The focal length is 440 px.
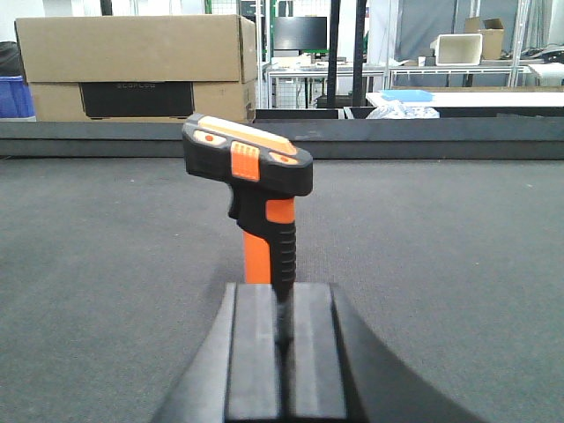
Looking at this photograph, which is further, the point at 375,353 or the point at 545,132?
the point at 545,132

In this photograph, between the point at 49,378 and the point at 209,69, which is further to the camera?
the point at 209,69

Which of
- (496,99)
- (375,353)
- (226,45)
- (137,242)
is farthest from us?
(496,99)

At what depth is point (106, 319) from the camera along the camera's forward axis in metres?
0.41

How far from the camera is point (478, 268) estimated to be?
48.0 centimetres

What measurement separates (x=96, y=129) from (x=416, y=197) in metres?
0.69

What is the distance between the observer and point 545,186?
2.403ft

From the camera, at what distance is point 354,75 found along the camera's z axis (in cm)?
185.6

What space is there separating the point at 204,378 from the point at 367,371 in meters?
0.03

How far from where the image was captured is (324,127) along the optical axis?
35.88 inches

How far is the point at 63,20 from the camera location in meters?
0.90

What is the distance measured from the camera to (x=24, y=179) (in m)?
0.84

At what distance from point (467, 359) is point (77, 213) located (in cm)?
56.0

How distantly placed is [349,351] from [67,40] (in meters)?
1.01

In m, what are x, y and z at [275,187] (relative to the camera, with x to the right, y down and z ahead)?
(-0.005, -0.008, 0.325)

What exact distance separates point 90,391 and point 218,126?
0.22m

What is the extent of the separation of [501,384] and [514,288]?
0.484 ft

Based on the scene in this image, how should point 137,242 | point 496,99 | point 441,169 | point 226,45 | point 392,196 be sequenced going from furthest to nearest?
point 496,99, point 226,45, point 441,169, point 392,196, point 137,242

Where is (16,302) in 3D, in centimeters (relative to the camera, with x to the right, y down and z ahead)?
(-26.2, 10.4, 43.3)

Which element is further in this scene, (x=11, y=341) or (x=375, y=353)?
(x=11, y=341)

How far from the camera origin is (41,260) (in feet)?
1.70

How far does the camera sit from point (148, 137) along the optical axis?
954mm

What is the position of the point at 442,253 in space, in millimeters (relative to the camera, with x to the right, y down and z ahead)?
(189, 66, 517)
